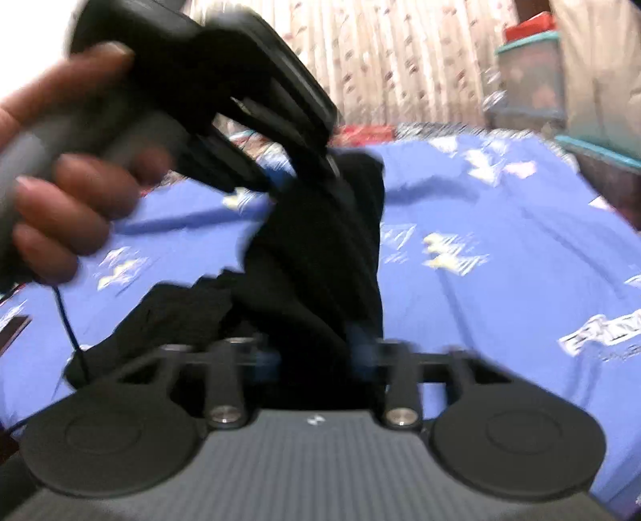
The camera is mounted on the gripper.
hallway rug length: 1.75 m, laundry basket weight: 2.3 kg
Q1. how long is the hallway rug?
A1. 1.75 m

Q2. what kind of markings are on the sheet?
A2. it has white and pale yellow printed shapes with some lettering on a blue background.

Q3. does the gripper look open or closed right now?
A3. closed on some black fabric

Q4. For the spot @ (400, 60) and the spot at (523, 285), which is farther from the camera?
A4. spot @ (400, 60)

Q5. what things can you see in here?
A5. a hand, a gripper, black cloth, a blue sheet, patterned fabric and storage bins

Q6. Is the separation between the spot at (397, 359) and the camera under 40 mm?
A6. nope

